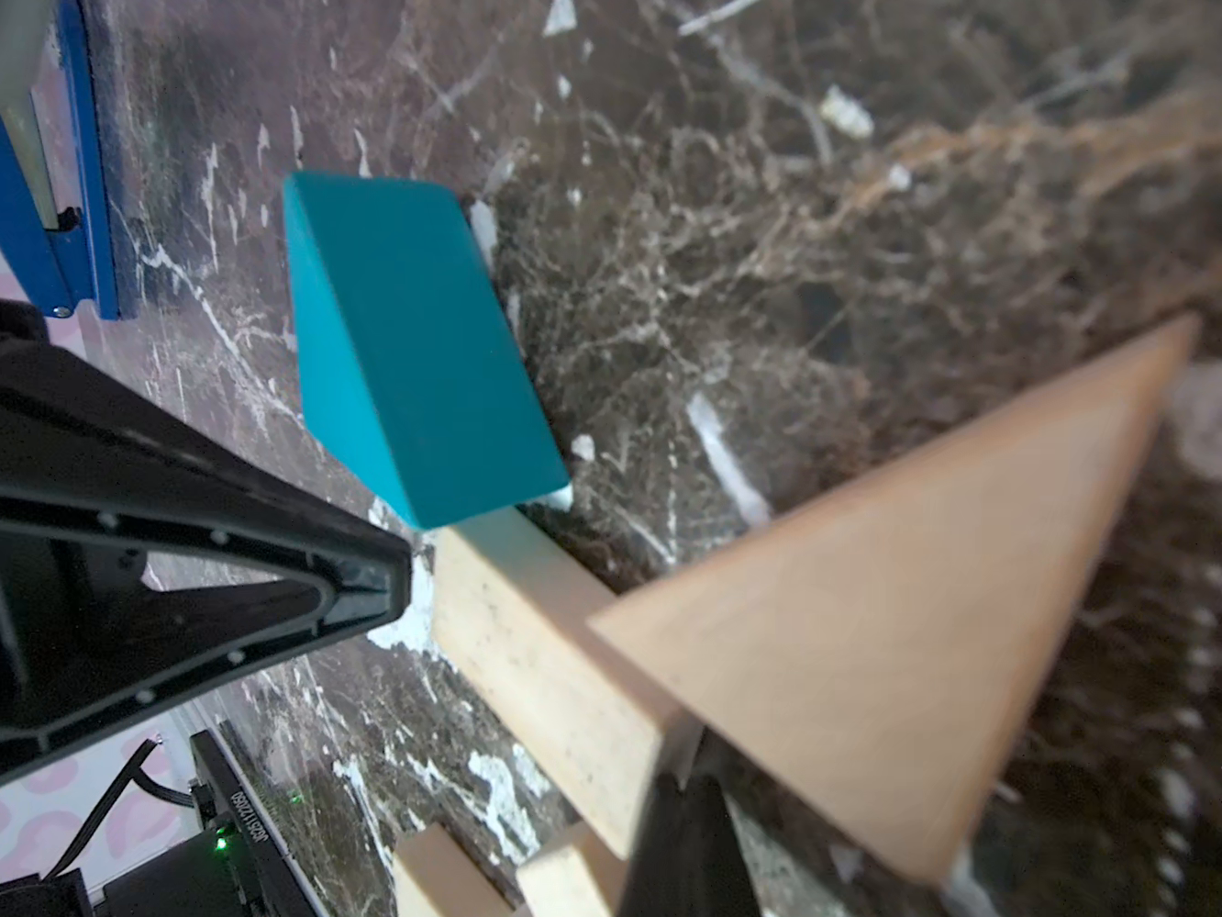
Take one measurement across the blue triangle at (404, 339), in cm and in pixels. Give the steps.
Real size ~ 3.5 cm
Edge pixels: (301, 381), (498, 303)
Apparent size = sqrt((498 - 301)**2 + (381 - 303)**2) = 212 px
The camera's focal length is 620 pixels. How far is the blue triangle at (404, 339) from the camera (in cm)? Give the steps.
Depth = focal length * real size / apparent size = 620 * 3.5 / 212 = 10.2 cm
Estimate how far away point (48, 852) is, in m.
0.563
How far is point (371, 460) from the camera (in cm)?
9.5
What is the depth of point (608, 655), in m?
0.096
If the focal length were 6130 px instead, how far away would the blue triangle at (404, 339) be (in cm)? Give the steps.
Depth = focal length * real size / apparent size = 6130 * 3.5 / 212 = 101.2 cm
